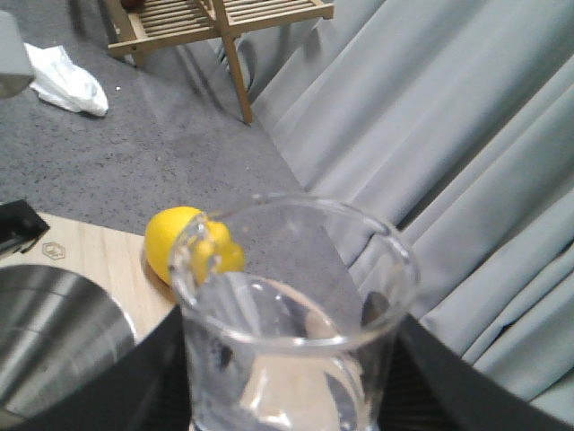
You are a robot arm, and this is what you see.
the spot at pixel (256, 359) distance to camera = 73 millimetres
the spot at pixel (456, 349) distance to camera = 552 millimetres
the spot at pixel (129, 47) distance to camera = 710 millimetres
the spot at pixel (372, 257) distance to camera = 95 millimetres
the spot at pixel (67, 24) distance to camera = 696 millimetres
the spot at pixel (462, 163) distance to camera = 636 millimetres
